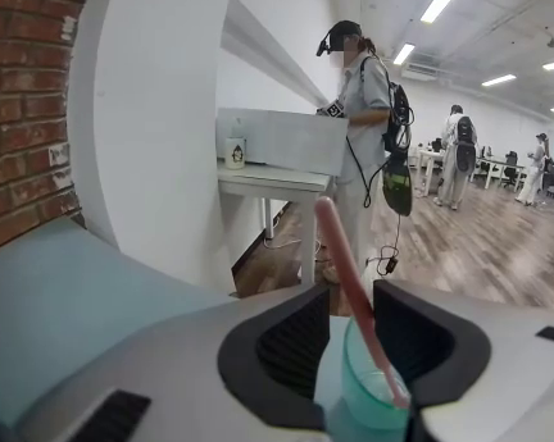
Estimate how far from the lens the point at (477, 85) is. -> ~220 cm
Estimate the distance between the camera and the point at (446, 44). -> ~178 cm
i need the depth for the point at (486, 105) -> ~229 cm
For the point at (446, 180) and the point at (309, 245), whose distance to the camera is larger? -> The point at (446, 180)
Tell me the distance from the viewpoint to the point at (230, 231). -> ~117 cm
What's the depth of the point at (498, 218) in this frame? -> ~155 cm
Between the point at (230, 231) and the point at (309, 245), how far is it? -> ~57 cm
So how far is the point at (477, 85) from the point at (498, 218)? -> ~370 cm
